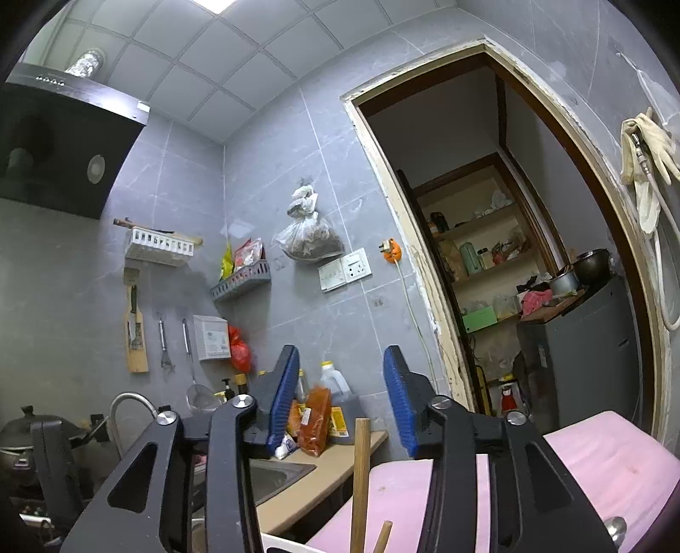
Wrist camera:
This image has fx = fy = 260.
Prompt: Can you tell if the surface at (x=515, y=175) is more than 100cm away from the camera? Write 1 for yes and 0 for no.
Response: 1

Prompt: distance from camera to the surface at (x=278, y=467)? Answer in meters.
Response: 0.544m

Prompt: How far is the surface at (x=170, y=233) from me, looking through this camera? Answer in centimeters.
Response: 79.6cm

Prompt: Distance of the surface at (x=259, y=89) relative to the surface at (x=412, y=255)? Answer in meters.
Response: 1.182m

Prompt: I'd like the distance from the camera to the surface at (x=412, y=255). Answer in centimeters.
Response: 71.9cm

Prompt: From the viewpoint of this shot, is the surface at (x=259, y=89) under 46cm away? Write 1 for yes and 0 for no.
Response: 0

